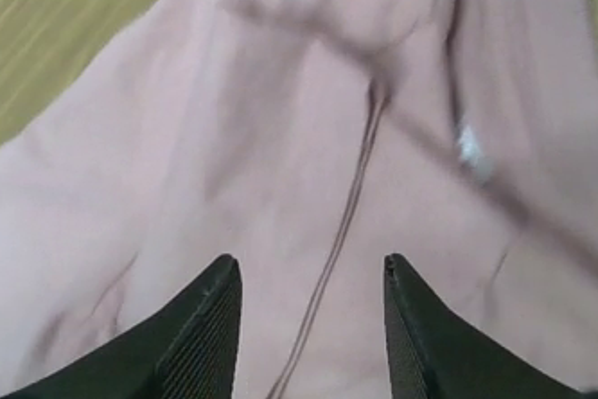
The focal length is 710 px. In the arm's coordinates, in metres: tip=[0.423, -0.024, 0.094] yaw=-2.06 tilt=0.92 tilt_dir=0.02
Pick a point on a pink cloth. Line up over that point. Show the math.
Pink cloth: pixel (365, 79)
Spot straight below the gripper: (459, 219)
Offset right in the picture ≈ -0.030 m
Offset up in the picture ≈ 0.043 m
Picture right, in the arm's axes = (cos(yaw), sin(yaw)) = (cos(-2.06), sin(-2.06)) = (-0.470, -0.883)
Picture up, in the arm's axes = (-sin(yaw), cos(yaw)) = (0.883, -0.470)
Move = offset right × picture right + offset up × picture up = -0.030 × (-0.470, -0.883) + 0.043 × (0.883, -0.470) = (0.052, 0.006) m
New position = tip + move = (0.423, -0.024) + (0.052, 0.006) = (0.475, -0.018) m
Distance to move = √(0.052² + 0.006²) = 0.052 m
Already lined up (within 0.02 m)? 0.052 ≥ 0.02, so no
